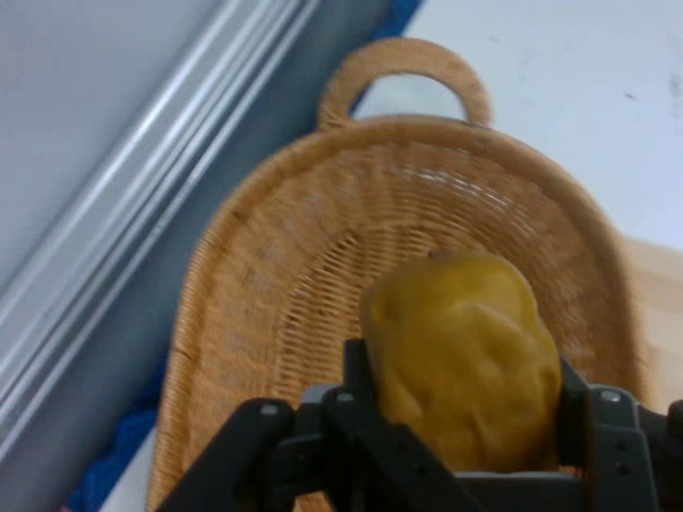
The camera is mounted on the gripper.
Need to know how much deeper the spot at [248, 270] is than the spot at [414, 467]. Measure in cm. Number only. 35
What's the camera depth reading for the spot at [435, 105] (cm)? Number only. 54
Let me know the depth of the spot at [320, 360]. Measure in cm. Number only. 46
How far is the spot at [336, 258] from where the picture was taken (cm)? Number only. 48
Need depth of the spot at [316, 370] from the camera. Measure in cm. Number only. 45
How far is the spot at [320, 360] to the spot at [336, 258] (cm)? Number only. 8
